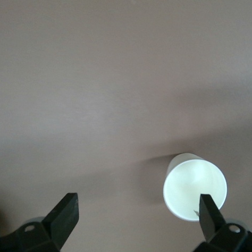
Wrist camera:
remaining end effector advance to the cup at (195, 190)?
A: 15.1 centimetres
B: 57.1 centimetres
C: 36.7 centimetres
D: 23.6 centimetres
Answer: A
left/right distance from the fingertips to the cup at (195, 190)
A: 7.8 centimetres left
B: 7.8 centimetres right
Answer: B
